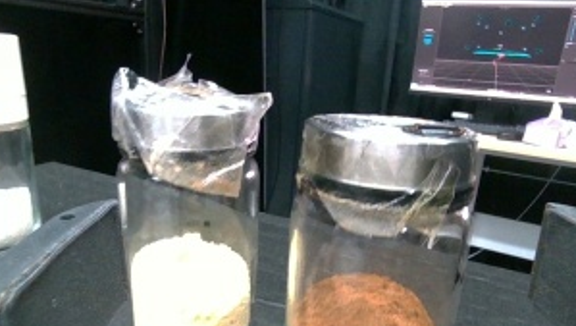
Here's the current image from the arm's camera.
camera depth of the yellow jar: 156 mm
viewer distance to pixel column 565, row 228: 81 mm
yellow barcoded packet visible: NO
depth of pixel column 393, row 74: 2038 mm
